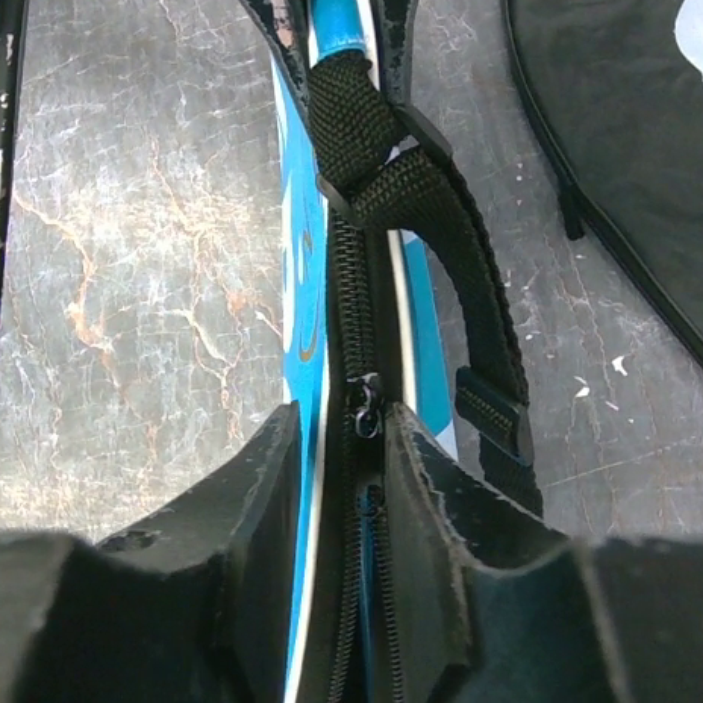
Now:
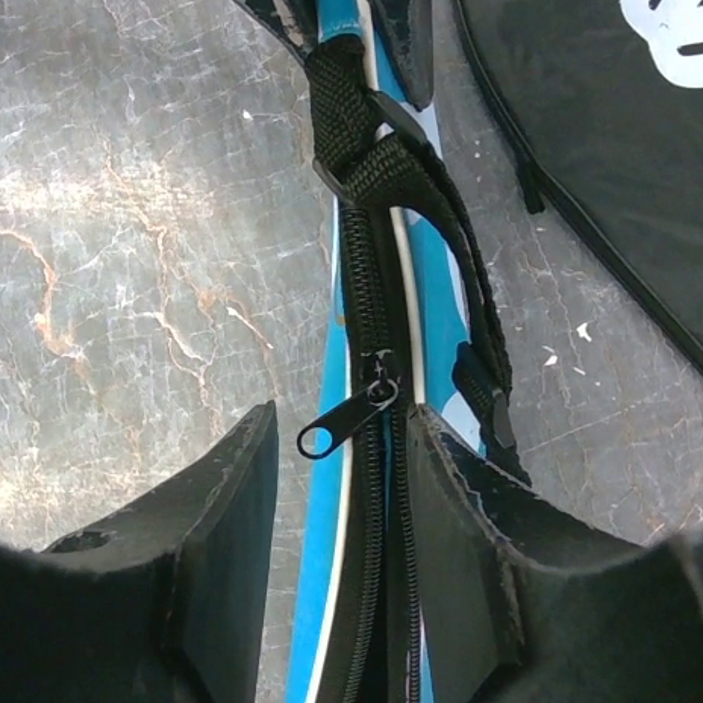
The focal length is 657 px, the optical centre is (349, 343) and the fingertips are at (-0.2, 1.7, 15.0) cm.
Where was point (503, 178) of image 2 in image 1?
[545, 202]
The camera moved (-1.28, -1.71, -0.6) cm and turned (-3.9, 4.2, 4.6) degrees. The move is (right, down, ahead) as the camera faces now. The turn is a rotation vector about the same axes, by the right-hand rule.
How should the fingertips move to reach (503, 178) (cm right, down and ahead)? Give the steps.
Match in image 1: (545, 202)
Lens distortion: small
Without the rotation = (545, 202) rotated by (3.9, -4.2, -4.6) degrees = (483, 144)
Shift in y = 144 - 178 = -34 px
Pixels from centre = 144 - 343 = -199 px
Depth = (focal length * move down - pixels from centre * move ahead) / shift = (657 * (-1.71) - (-199) * (-0.6)) / (-34) = (-1123.47 - 119.4) / (-34) = -1242.87 / (-34) = 36.6 cm
Right of the camera = (x - centre x) * depth / focal length = (503 - 349) * 36.6 / 657 = 8.6 cm
Down from the camera = (y - centre y) * depth / focal length = (178 - 343) * 36.6 / 657 = -9.2 cm
Offset = (right, down, depth) - fingertips = (8.6, -9.2, 36.6) - (-0.2, 1.7, 15.0) = (8.8, -10.9, 21.6) cm
If I closed now, would that point be between the fingertips? no
